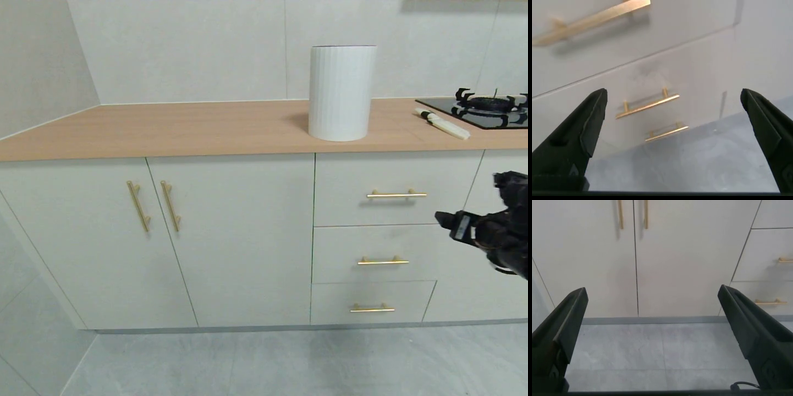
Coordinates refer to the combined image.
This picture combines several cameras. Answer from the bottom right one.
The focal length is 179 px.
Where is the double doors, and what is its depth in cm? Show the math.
Pixel: (685, 260)
Opposite edges: (533, 258), (738, 258)
Apparent span = 738 - 533 = 205 px
Physical span ≈ 80.0 cm
Depth = focal length · physical span / apparent span = 179 · 80.0 / 205 = 69.9 cm
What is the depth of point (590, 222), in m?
0.60
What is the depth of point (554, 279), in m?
0.76
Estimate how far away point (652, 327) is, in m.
1.01
